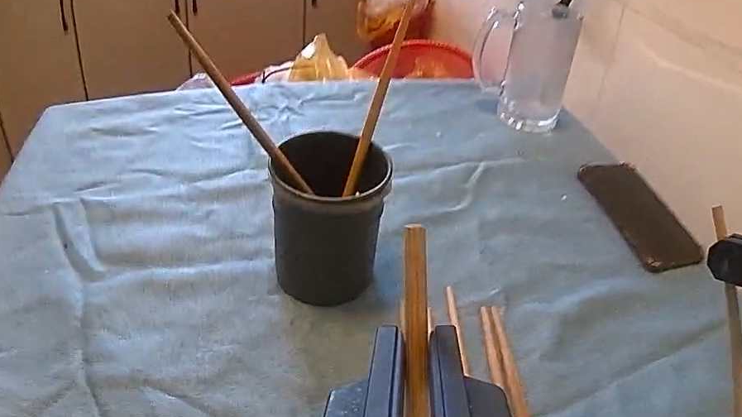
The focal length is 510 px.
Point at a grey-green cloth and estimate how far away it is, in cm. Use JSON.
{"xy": [120, 336], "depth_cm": 30.3}
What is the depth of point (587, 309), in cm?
39.0
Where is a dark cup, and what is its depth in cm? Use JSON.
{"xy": [327, 235], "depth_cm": 31.8}
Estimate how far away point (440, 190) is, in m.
0.490
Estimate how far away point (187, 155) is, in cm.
48.2
